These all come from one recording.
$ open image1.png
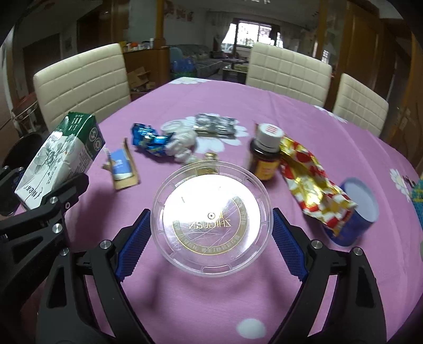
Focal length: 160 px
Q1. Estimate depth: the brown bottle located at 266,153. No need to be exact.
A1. 7 inches

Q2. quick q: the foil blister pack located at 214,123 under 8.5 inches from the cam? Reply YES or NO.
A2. NO

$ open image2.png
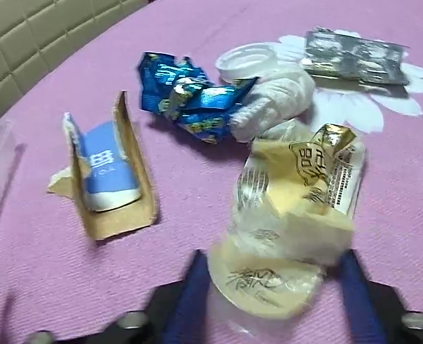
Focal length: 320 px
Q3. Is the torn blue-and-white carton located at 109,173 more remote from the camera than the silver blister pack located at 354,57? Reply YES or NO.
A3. NO

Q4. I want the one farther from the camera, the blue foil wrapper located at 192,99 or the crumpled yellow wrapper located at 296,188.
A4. the blue foil wrapper

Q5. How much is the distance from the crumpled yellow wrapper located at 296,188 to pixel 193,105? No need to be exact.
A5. 3 inches

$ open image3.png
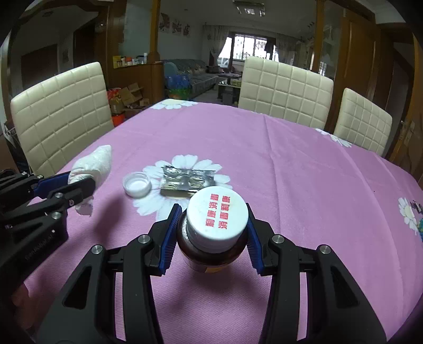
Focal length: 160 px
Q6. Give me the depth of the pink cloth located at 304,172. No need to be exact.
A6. 11 inches

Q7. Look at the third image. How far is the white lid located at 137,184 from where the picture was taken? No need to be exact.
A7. 9 inches

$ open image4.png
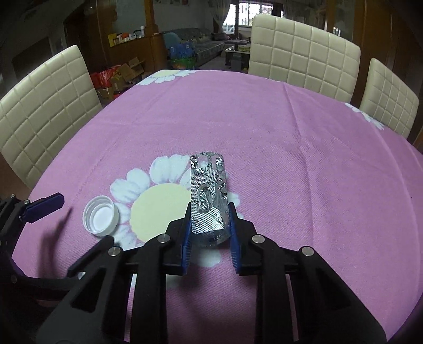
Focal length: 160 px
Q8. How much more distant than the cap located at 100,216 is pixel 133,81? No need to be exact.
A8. 64 inches

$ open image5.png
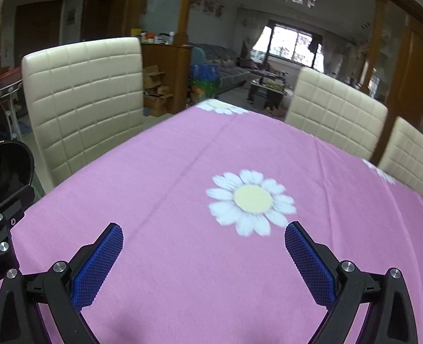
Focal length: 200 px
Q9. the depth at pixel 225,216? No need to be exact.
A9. 10 inches

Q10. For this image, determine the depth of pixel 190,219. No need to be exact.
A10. 10 inches

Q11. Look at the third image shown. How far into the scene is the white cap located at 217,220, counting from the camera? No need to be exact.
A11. 3 inches

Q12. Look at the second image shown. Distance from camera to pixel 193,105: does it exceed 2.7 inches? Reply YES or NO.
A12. YES

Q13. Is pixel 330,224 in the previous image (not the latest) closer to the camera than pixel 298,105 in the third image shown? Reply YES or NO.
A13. YES

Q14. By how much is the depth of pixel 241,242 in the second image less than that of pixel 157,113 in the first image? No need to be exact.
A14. 9 inches

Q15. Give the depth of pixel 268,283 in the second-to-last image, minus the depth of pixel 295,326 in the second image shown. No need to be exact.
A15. -2 inches

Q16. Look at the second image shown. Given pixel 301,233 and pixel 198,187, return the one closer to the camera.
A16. pixel 301,233

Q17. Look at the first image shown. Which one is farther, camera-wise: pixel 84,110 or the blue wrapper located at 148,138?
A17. pixel 84,110

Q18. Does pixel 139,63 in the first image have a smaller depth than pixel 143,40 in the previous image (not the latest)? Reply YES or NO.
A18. NO

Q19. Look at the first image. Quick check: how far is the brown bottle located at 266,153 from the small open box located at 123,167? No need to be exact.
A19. 8 inches

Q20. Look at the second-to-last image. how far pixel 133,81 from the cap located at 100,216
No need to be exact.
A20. 88 inches

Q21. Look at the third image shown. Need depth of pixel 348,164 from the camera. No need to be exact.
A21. 12 inches

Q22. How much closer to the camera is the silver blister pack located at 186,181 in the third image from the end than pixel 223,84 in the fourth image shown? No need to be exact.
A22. 4 inches

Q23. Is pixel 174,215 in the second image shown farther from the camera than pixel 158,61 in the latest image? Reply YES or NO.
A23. NO

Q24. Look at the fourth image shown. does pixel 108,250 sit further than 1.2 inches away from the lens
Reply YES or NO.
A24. YES

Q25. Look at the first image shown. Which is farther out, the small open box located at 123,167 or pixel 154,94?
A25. pixel 154,94

